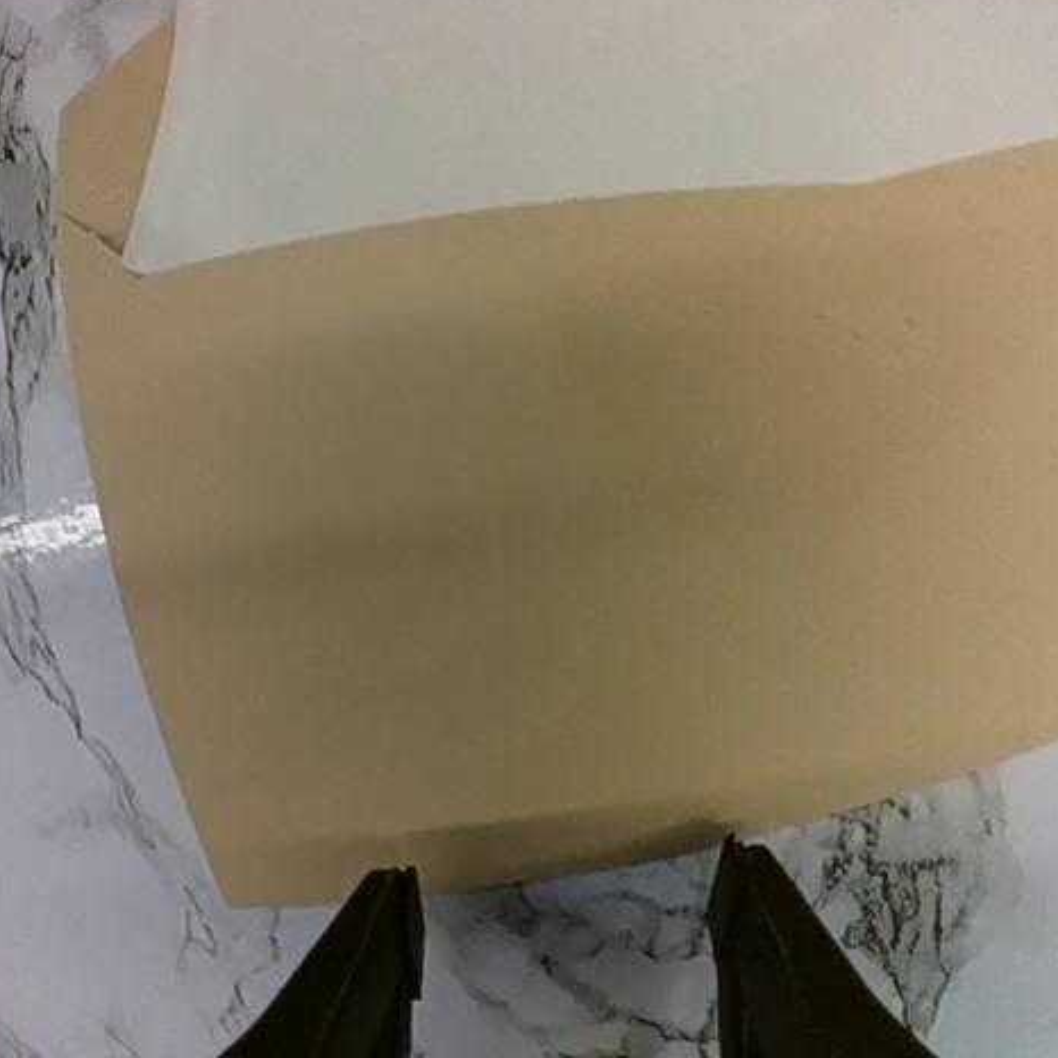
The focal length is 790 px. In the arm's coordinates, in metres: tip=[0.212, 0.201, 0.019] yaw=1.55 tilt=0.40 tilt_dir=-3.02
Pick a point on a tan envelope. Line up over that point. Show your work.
Tan envelope: at (620, 530)
Where the gripper would land: (551, 871)
Offset right in the picture ~ 0.010 m
Offset up in the picture ~ 0.049 m
Picture right, in the arm's axes = (cos(yaw), sin(yaw)) = (cos(1.55), sin(1.55)) = (0.021, 1.000)
Picture up, in the arm's axes = (-sin(yaw), cos(yaw)) = (-1.000, 0.021)
Move = offset right * picture right + offset up * picture up = 0.010 * (0.021, 1.000) + 0.049 * (-1.000, 0.021) = (-0.049, 0.011) m
New position = tip + move = (0.212, 0.201) + (-0.049, 0.011) = (0.163, 0.212) m
Length of the move = sqrt((-0.049)**2 + 0.011**2) = 0.050 m
Lined up before the move (within 0.02 m)? 0.050 >= 0.02, so no
